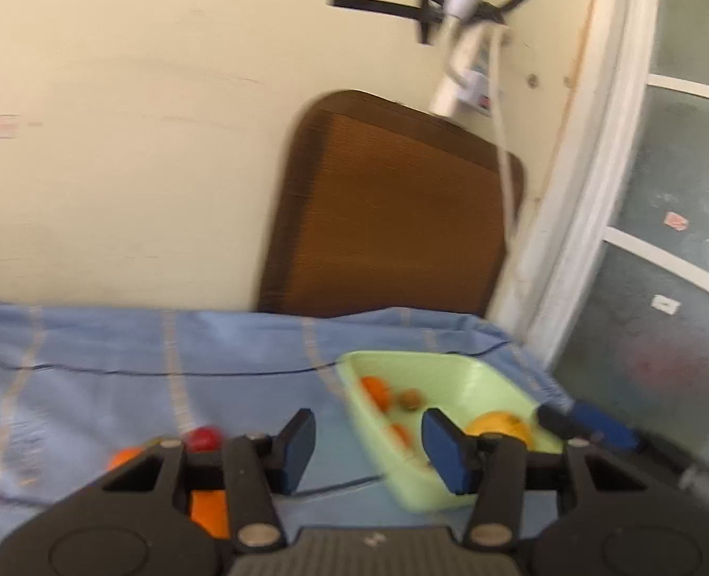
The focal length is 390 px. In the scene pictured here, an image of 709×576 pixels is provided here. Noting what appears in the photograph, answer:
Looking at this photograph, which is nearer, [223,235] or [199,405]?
[199,405]

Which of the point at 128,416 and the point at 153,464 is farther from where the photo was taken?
the point at 128,416

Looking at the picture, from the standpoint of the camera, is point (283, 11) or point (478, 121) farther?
point (478, 121)

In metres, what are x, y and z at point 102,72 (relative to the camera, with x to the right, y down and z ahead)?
(-0.248, -0.218, 0.284)

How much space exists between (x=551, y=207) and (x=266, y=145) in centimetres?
46.0

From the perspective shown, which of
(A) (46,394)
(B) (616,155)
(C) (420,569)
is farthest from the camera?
(B) (616,155)

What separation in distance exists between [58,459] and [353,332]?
1.123 ft

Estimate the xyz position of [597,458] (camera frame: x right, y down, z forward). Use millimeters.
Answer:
(60, 41, 76)

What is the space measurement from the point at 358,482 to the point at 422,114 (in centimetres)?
39.3

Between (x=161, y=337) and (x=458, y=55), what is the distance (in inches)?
18.58

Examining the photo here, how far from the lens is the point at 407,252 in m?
0.503

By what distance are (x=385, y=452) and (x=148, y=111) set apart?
1.239ft

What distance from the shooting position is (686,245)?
39.1 cm

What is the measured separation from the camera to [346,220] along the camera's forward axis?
0.446 metres

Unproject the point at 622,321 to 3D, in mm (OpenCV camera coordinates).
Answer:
(393, 41, 480)

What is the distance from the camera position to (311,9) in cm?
34.7

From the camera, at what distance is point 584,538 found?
0.156 ft

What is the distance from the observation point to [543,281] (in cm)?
61.2

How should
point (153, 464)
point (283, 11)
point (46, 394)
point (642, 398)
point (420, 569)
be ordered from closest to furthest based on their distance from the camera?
point (420, 569) < point (153, 464) < point (46, 394) < point (283, 11) < point (642, 398)

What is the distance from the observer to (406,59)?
414mm

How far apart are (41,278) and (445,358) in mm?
450

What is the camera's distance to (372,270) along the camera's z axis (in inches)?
19.31

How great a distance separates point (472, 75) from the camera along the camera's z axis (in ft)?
1.255
